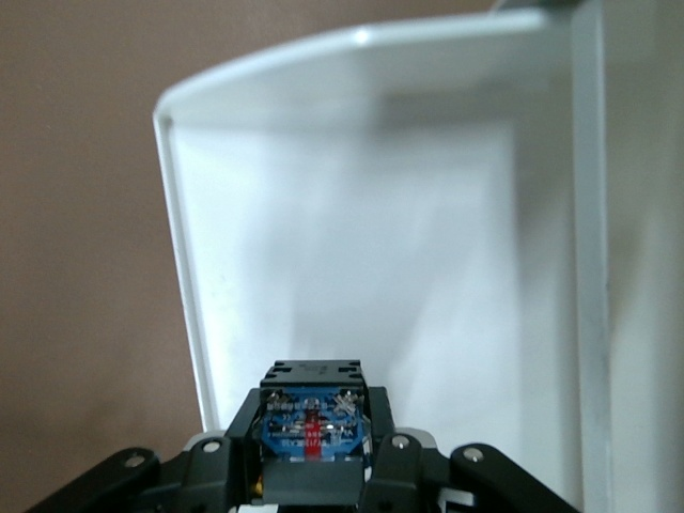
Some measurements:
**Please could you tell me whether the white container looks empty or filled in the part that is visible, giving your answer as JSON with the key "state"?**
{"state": "empty"}

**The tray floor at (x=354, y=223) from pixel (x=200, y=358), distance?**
approximately 0.090 m

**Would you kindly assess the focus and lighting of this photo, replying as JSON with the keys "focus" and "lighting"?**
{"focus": "somewhat soft overall", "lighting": "uneven, with a bright white area and soft shadows"}

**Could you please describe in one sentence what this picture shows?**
A black gripper with an exposed blue circuit board is in front of a white, shallow-walled container or tray, with a plain brown surface on the left.

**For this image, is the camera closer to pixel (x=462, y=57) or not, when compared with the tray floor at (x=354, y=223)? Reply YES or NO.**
YES

